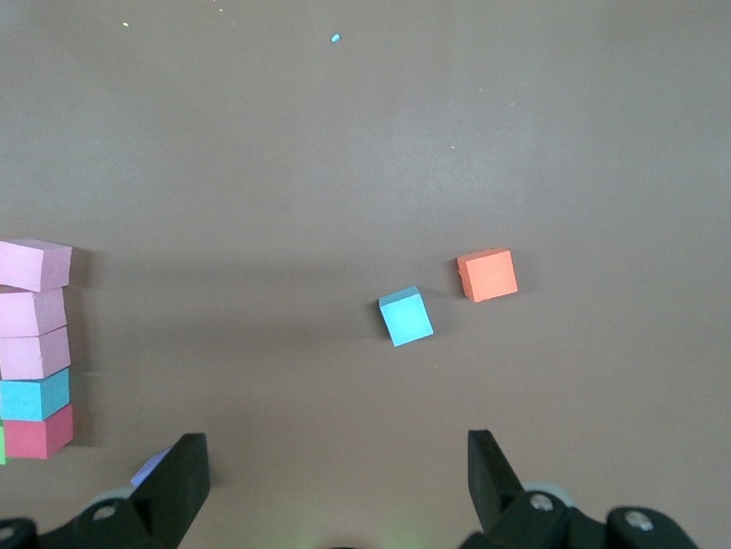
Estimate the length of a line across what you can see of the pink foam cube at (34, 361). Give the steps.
Real size ≈ 5.9 cm
Edges: (30, 338), (38, 378)
Apparent size = √((38 − 30)² + (378 − 338)²) = 41 px
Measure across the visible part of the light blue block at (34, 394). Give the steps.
Real size ≈ 6.0 cm
Edges: (32, 380), (39, 420)
Apparent size = √((39 − 32)² + (420 − 380)²) = 41 px
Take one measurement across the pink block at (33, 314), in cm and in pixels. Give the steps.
Real size ≈ 6.1 cm
Edges: (33, 292), (33, 335)
Apparent size = 335 − 292 = 43 px
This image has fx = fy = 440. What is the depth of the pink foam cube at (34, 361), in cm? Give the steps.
Depth = focal length × real size ÷ apparent size = 440 × 5.9 ÷ 41 = 63.3 cm
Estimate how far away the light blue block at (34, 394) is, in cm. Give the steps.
Depth = focal length × real size ÷ apparent size = 440 × 6.0 ÷ 41 = 64.4 cm
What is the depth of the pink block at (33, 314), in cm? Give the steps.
Depth = focal length × real size ÷ apparent size = 440 × 6.1 ÷ 43 = 62.4 cm
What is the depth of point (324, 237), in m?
0.651
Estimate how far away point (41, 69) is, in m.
0.612
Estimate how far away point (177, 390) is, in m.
0.689
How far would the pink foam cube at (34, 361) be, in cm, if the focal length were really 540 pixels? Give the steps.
Depth = focal length × real size ÷ apparent size = 540 × 5.9 ÷ 41 = 77.7 cm
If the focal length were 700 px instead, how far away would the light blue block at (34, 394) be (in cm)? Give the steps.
Depth = focal length × real size ÷ apparent size = 700 × 6.0 ÷ 41 = 102.4 cm
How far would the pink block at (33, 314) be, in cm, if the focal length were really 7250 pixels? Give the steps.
Depth = focal length × real size ÷ apparent size = 7250 × 6.1 ÷ 43 = 1028.5 cm
